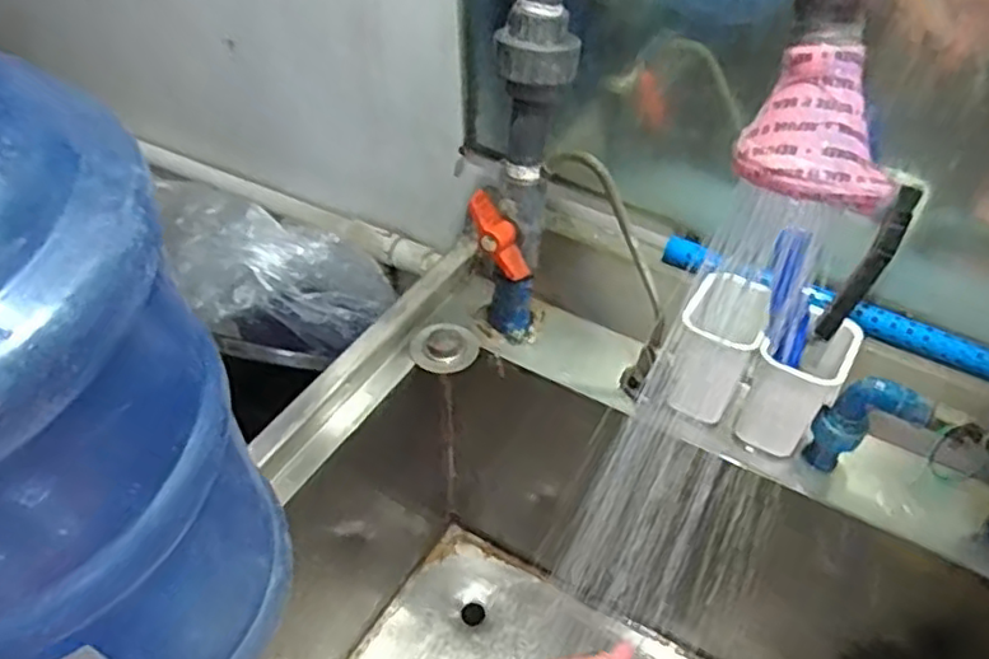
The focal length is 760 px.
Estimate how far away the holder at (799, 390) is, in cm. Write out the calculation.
Edge pixels: (848, 319), (790, 456)
True size ≈ 13.2 cm
Apparent size = √((848 − 790)² + (456 − 319)²) = 149 px
Distance from the camera = focal length × true size / apparent size = 760 × 13.2 / 149 = 67.3 cm
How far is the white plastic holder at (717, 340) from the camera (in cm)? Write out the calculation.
Edge pixels: (742, 275), (684, 416)
True size ≈ 13.9 cm
Apparent size = √((742 − 684)² + (416 − 275)²) = 152 px
Distance from the camera = focal length × true size / apparent size = 760 × 13.9 / 152 = 69.5 cm
